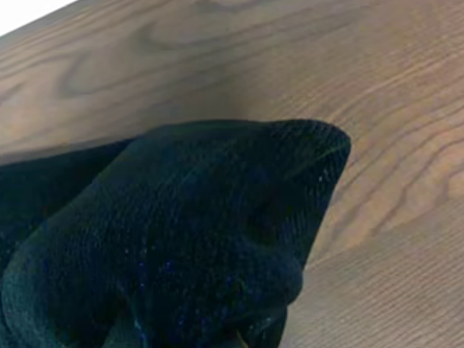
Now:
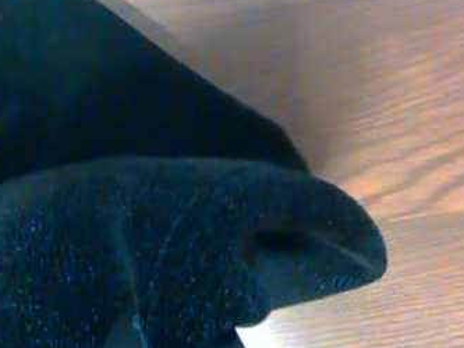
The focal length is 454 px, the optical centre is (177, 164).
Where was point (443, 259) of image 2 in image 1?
[359, 291]
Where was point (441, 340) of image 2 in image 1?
out of view
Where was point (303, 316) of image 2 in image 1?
out of view
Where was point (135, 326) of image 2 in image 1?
on the gripper
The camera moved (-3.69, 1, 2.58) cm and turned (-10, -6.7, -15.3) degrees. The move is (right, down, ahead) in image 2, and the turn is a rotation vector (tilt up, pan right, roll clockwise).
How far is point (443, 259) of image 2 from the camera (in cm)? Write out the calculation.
Same point in image 1: (359, 291)
Lens distortion: small
Corrected for the turn = (359, 291) rotated by (10, 6.7, 15.3) degrees = (383, 264)
Disparity in x = 383 − 443 = -60 px
Pixels from centre = 383 − 177 = 206 px
Depth = (focal length × move right − pixels from centre × move ahead) / disparity = (454 × (-3.69) − 206 × 2.58) / (-60) = (-1675.26 − 531.48) / (-60) = -2206.74 / (-60) = 36.8 cm
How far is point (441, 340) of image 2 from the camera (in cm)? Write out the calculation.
Same point in image 1: out of view, so can't triangulate
Depth ≈ 35.2 cm
